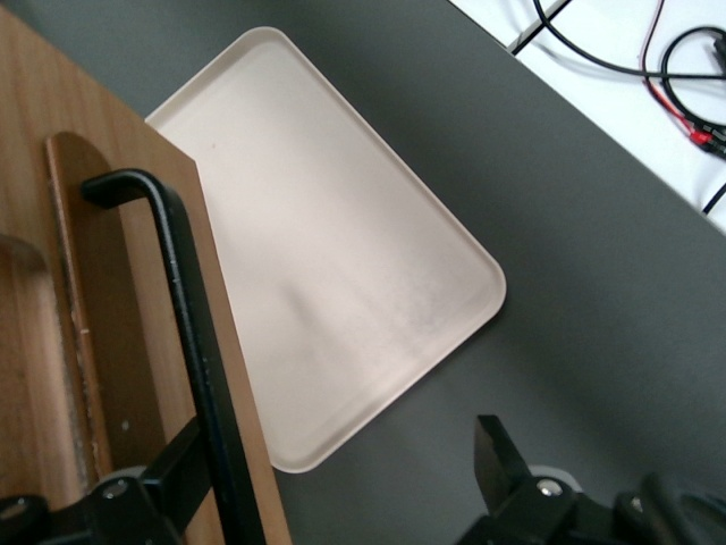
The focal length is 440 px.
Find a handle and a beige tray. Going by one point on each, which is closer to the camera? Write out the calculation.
Handle: pixel (117, 187), depth ≈ 15.6 cm
Beige tray: pixel (356, 278), depth ≈ 41.0 cm
Comparison: 15.6 < 41.0
Closer: handle
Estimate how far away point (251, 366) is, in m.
0.41
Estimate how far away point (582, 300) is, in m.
0.38
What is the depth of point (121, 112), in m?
0.20
